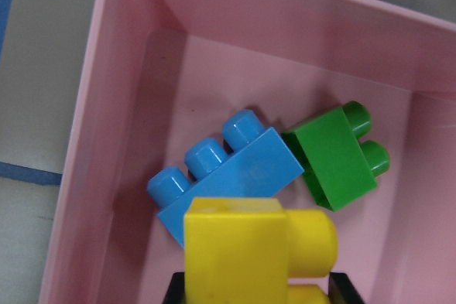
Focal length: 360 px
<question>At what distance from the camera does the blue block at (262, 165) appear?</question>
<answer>23.8 centimetres</answer>
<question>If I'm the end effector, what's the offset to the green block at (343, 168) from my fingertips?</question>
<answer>Right 6.1 centimetres, up 4.1 centimetres, forward 9.3 centimetres</answer>
